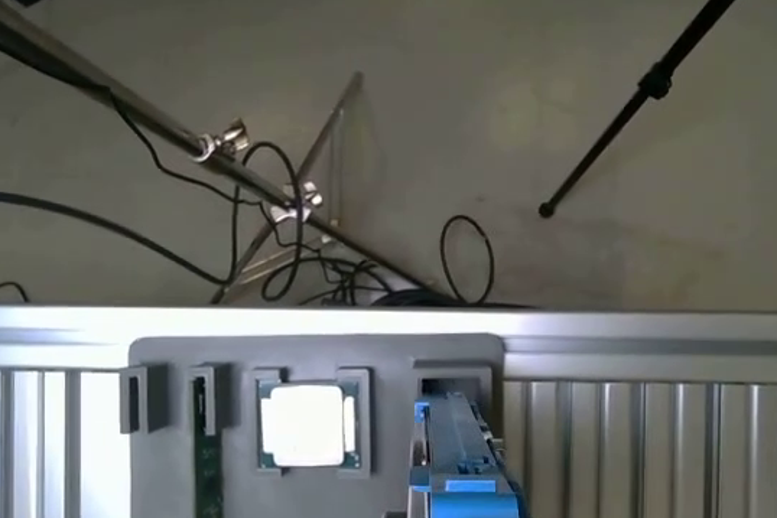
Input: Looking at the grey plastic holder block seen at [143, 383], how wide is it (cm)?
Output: I'd say 2.3cm.
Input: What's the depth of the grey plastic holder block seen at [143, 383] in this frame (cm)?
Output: It's roughly 29.2cm from the lens.
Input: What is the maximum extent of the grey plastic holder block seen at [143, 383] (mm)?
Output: My estimate is 34mm.
